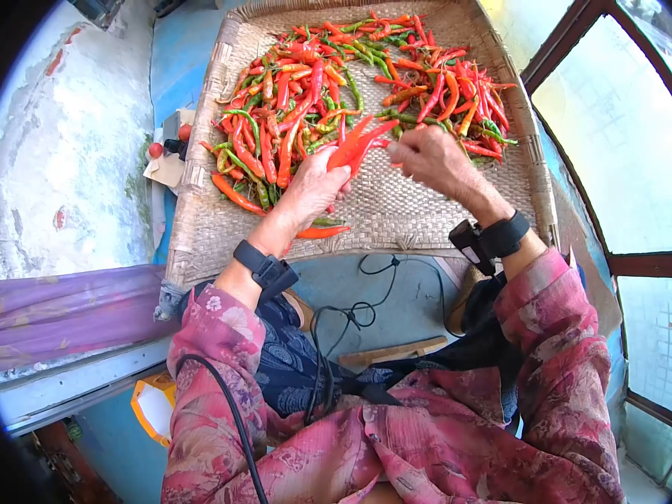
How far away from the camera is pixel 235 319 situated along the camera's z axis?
260 mm

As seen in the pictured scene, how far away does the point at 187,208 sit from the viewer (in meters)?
0.359

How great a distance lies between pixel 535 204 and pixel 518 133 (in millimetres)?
131

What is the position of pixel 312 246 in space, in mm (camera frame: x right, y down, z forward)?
(-35, -9, 386)

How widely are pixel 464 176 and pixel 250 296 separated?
25.8 centimetres

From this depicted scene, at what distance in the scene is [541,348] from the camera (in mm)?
187

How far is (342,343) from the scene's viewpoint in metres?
0.728

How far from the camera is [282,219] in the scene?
0.893ft

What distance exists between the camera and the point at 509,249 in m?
0.214

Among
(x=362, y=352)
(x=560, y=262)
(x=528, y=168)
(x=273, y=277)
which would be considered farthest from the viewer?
(x=362, y=352)

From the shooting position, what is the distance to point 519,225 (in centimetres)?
20.3

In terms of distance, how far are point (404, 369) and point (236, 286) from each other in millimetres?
281

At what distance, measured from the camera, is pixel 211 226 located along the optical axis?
1.293ft

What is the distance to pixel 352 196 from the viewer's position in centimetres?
41.2

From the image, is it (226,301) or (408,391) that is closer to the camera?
(226,301)

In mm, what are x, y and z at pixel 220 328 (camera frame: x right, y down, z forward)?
(-124, 79, 246)

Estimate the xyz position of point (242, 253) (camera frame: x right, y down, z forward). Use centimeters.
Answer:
(-10.4, 0.1, 27.3)

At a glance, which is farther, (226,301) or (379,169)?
(379,169)

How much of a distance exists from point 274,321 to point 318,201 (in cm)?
21.8

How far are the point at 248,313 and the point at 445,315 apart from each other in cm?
57.7

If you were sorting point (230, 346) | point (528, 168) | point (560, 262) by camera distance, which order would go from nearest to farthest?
point (560, 262) → point (230, 346) → point (528, 168)

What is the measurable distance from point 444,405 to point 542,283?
0.214 meters
